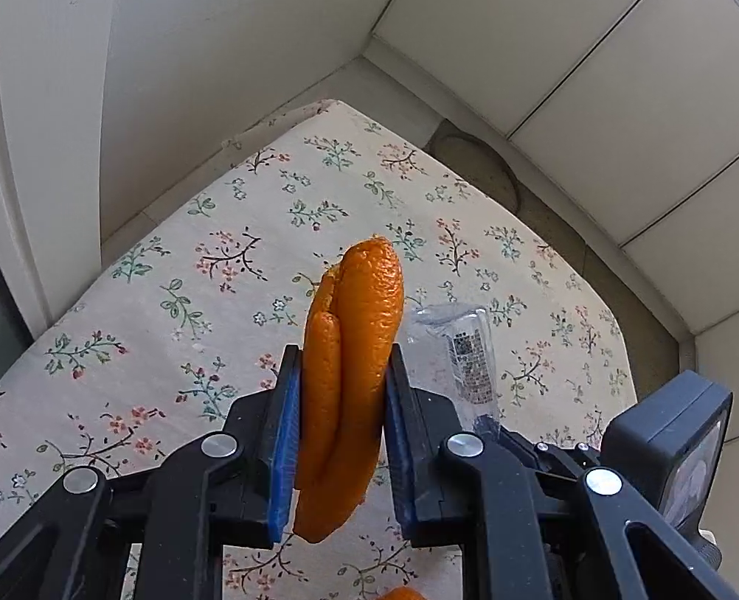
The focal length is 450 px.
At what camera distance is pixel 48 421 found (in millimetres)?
217

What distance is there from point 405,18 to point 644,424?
0.985 metres

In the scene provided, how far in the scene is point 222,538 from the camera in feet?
0.219

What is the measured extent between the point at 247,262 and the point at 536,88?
81.0 cm

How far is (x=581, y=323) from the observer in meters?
0.488

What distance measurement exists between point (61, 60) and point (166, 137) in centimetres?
39.7

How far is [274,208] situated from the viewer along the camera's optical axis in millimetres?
365

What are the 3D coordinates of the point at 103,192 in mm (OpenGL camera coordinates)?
(-297, 115, -437)

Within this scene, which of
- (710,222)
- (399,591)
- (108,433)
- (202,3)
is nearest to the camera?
(108,433)

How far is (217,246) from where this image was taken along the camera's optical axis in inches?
12.82

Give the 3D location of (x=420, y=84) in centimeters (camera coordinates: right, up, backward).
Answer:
(12.7, 50.8, -99.4)

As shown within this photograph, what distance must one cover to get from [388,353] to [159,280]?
0.233m

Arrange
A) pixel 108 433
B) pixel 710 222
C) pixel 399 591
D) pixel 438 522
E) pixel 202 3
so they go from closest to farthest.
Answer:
pixel 438 522 → pixel 108 433 → pixel 399 591 → pixel 202 3 → pixel 710 222

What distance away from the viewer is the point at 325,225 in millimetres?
383

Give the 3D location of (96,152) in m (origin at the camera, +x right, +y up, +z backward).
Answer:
(-0.143, 0.075, -0.199)

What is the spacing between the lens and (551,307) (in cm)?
46.9

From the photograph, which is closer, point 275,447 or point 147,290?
point 275,447

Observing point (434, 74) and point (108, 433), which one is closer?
point (108, 433)

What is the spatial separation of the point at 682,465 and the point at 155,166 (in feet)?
1.936

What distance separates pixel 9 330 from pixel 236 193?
20.9cm

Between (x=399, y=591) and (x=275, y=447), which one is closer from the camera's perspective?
(x=275, y=447)

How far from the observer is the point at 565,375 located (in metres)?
0.442

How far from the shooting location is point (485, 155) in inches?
41.21
